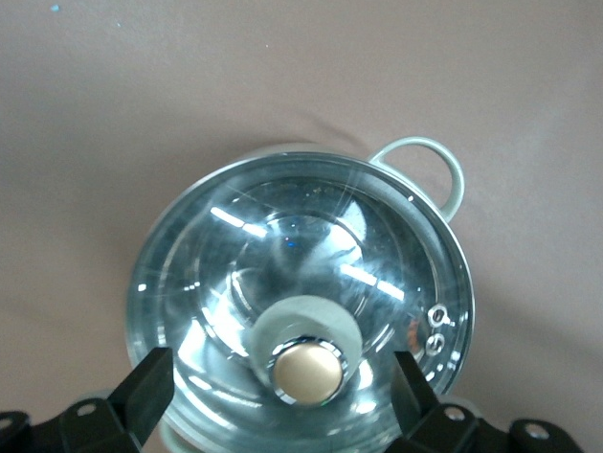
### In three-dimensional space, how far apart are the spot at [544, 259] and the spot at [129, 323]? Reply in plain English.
Approximately 16.0in.

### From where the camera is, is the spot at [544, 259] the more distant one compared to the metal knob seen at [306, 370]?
Yes

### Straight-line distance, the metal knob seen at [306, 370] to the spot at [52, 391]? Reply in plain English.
About 14.3in.

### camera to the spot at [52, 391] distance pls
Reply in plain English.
Somewhere near 16.1in.

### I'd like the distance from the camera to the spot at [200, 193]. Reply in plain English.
Around 9.3in.

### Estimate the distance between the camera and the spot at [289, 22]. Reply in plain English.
The camera is 13.4in from the spot at [289, 22].

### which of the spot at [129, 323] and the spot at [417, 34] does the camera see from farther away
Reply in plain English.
The spot at [417, 34] lies farther out.

